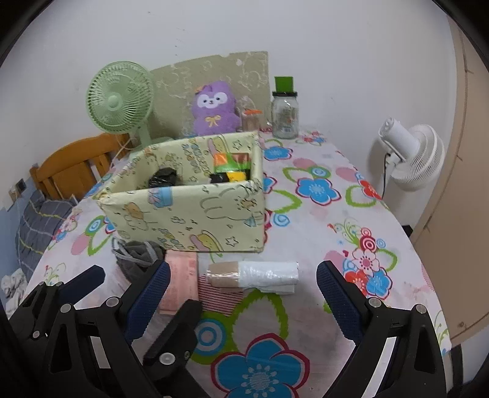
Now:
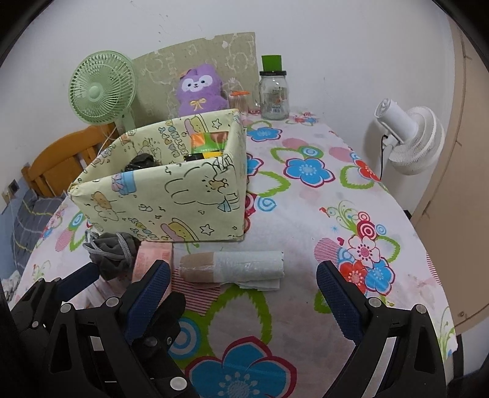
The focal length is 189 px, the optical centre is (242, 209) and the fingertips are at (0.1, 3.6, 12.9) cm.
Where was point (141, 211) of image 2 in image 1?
[173, 223]
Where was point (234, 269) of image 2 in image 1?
[257, 276]
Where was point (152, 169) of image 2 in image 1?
[189, 187]
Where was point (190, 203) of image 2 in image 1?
[221, 218]
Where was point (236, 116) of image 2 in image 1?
[257, 140]
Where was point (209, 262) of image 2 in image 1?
[234, 270]
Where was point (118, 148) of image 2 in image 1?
[142, 160]
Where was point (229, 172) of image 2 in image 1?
[258, 194]
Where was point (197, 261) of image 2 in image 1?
[224, 269]
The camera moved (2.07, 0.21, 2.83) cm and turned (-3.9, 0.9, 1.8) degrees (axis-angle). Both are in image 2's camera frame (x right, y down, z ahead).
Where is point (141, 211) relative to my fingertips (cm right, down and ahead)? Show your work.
Same point in image 1: (173, 223)
Lens distortion: too large to triangulate
Depth by eye ≈ 16.3 cm
Right of the camera ≈ -9.8 cm
Down from the camera ≈ 0.2 cm
Offset = (right, down, depth) - fingertips = (-9.8, 0.2, 16.3) - (0.1, 3.6, 12.9) = (-9.9, -3.4, 3.4) cm
Between the fingers? no
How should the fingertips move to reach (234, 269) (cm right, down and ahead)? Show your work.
Same point in image 1: (257, 276)
Lens distortion: small
Without the rotation = (257, 276) rotated by (3.9, -0.9, -1.8) degrees = (256, 261)
Parallax in x = 256 - 234 = 22 px
Pixels from centre = 256 - 242 = 14 px
Depth = (focal length × move right - pixels from centre × move ahead) / parallax = (189 × 2.07 - 14 × 2.83) / 22 = (391.23 - 39.62) / 22 = 351.61 / 22 = 16.0 cm
Right of the camera = (x - centre x) × depth / focal length = (234 - 242) × 16.0 / 189 = -0.7 cm
Down from the camera = (y - centre y) × depth / focal length = (269 - 209) × 16.0 / 189 = 5.1 cm
Offset = (right, down, depth) - fingertips = (-0.7, 5.1, 16.0) - (0.1, 3.6, 12.9) = (-0.8, 1.5, 3.1) cm
Between the fingers? no
